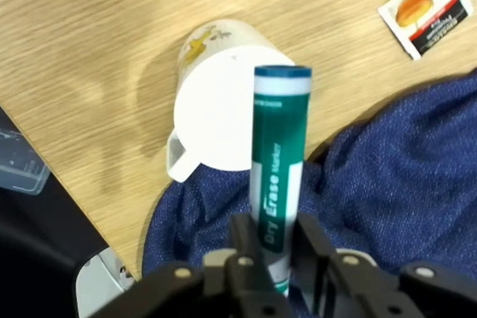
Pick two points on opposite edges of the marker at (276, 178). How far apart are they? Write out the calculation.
Physical size ≈ 1.7 cm
Endpoints: (250, 177), (301, 180)
Size in pixels = √((301 − 250)² + (180 − 177)²) = 51 px
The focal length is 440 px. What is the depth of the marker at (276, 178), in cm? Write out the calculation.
Distance from the camera = focal length × physical size ÷ size in pixels = 440 × 1.7 ÷ 51 = 14.7 cm
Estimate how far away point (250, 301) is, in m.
0.100
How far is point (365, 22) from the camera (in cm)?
35.0
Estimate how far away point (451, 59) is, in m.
0.379
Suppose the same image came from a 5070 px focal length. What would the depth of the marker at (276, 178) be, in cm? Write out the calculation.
Distance from the camera = focal length × physical size ÷ size in pixels = 5070 × 1.7 ÷ 51 = 169.0 cm
